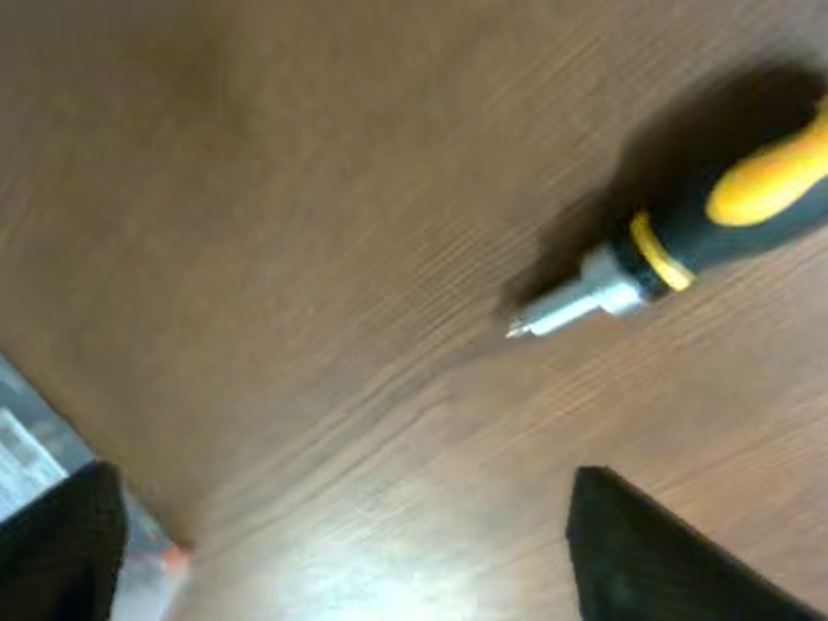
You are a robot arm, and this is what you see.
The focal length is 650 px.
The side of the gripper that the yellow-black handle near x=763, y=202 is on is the right.
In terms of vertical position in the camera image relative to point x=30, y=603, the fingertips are further up.
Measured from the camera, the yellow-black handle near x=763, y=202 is 16.1 centimeters away.
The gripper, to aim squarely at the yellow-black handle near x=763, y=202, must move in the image up.
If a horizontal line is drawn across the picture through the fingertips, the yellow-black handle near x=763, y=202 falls above it.
